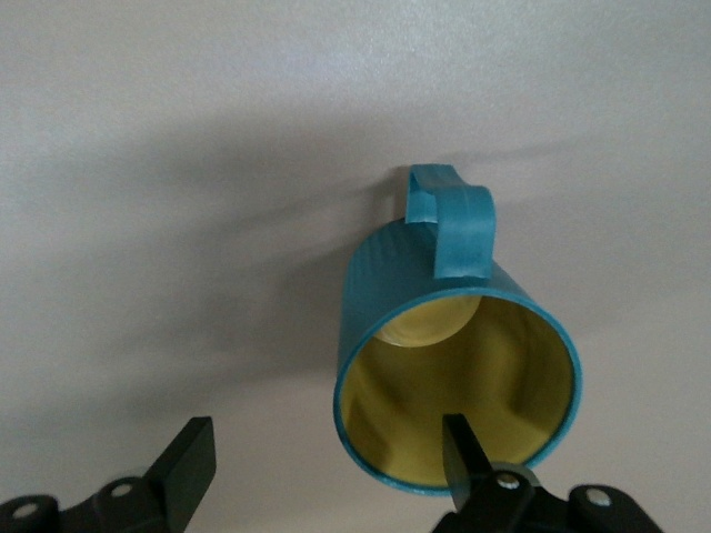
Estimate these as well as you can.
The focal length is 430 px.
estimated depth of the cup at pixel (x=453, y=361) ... 22 cm
